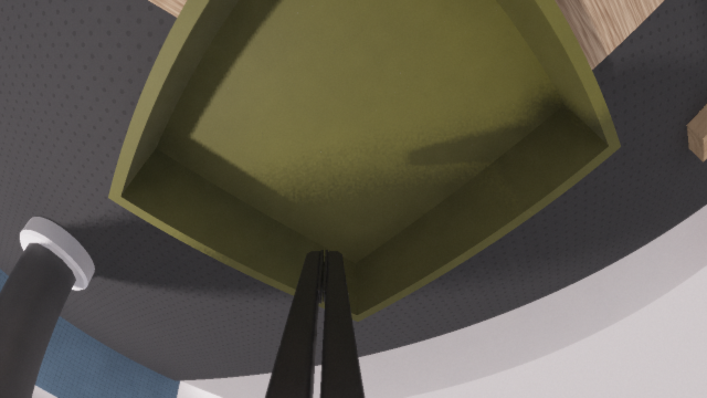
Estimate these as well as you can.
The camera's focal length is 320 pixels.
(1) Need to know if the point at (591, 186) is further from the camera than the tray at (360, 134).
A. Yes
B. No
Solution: A.
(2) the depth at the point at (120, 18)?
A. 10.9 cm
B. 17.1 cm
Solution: A.
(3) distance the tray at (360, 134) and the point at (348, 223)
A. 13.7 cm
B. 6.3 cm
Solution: B.
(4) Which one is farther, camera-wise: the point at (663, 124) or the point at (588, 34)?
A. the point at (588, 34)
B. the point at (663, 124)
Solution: B.
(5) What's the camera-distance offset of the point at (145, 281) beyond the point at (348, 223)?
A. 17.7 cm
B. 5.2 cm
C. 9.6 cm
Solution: B.
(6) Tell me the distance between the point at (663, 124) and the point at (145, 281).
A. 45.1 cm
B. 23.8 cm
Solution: A.
